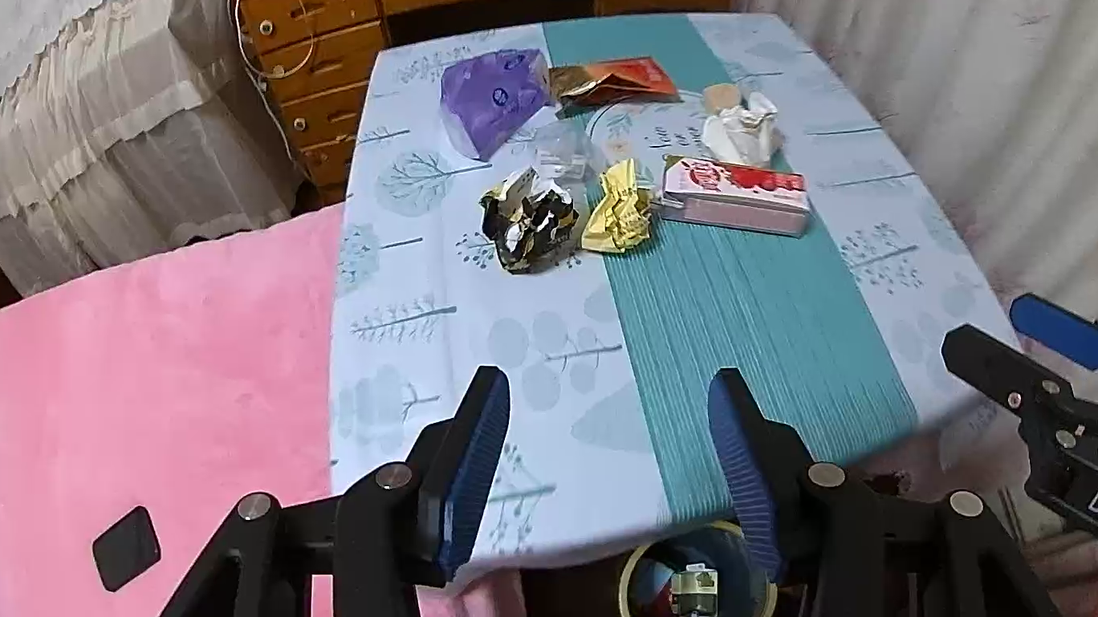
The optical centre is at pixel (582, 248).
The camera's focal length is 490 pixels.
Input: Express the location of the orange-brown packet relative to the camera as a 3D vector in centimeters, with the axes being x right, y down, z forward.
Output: (1.1, -21.3, 56.6)
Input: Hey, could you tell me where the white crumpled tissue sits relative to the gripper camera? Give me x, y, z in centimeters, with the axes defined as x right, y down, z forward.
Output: (14.3, -13.6, 48.4)
